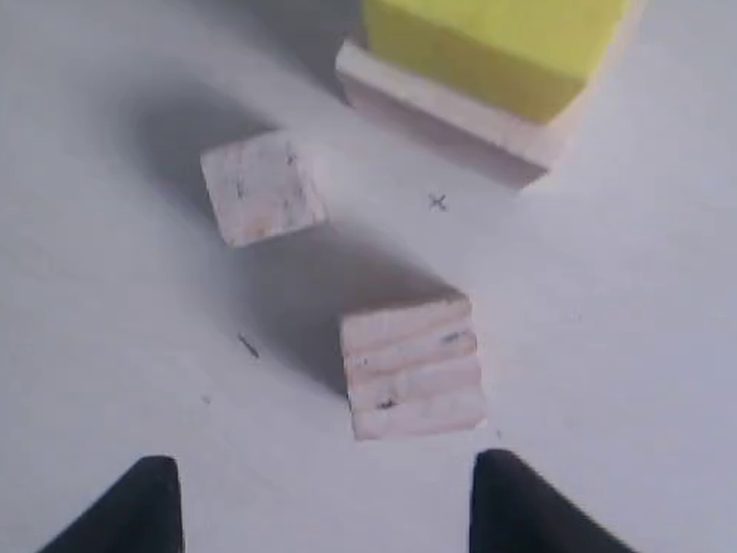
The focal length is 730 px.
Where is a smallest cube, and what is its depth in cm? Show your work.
Location: (262, 189)
Edge pixels: (213, 202), (312, 173)
Size in the image = sqrt((312 - 213)^2 + (202 - 173)^2) = 103 px
Actual size ≈ 4.0 cm
Depth = focal length * actual size / size in the image = 730 * 4.0 / 103 = 28.3 cm
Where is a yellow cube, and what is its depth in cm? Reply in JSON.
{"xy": [517, 41], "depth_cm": 17.3}
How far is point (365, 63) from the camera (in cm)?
23.8
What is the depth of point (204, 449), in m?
0.338
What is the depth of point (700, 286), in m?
0.300
